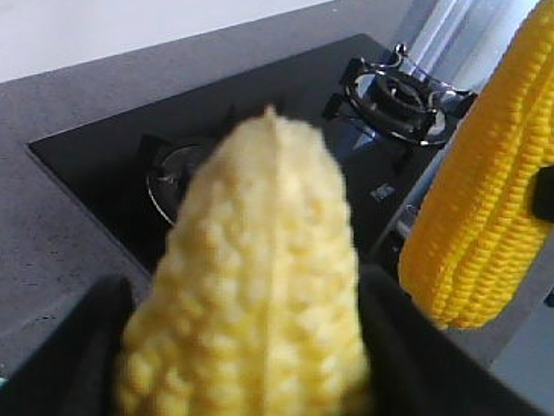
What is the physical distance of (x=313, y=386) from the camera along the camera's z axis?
93 mm

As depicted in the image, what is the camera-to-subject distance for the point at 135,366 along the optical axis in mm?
95

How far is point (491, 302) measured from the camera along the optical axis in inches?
12.89

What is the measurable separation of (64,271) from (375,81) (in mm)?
596

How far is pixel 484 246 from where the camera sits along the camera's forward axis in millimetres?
305

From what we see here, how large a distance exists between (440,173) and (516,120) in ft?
0.149

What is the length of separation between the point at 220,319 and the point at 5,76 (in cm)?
81.6

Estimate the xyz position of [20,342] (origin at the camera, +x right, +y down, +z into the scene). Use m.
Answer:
(-0.208, 0.109, 0.614)

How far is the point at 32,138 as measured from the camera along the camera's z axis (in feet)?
2.570

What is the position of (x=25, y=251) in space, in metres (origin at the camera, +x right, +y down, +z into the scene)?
(-0.229, 0.039, 0.679)

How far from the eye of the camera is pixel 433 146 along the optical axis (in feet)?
3.545

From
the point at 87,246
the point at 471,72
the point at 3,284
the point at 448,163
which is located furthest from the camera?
the point at 471,72

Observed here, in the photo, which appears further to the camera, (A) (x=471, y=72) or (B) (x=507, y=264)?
(A) (x=471, y=72)

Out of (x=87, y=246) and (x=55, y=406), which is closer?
(x=55, y=406)

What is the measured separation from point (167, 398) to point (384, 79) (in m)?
1.050

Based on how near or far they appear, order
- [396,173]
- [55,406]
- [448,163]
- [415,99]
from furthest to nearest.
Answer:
[415,99]
[396,173]
[448,163]
[55,406]

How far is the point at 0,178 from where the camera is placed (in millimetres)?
728

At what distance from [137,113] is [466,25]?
86.2 centimetres

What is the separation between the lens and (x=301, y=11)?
1264mm

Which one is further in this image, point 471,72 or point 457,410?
point 471,72

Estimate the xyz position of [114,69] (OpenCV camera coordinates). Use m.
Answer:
(-0.207, -0.177, 0.934)

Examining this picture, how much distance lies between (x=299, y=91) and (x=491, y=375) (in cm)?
99.1

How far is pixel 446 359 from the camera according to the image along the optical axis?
9.2 centimetres
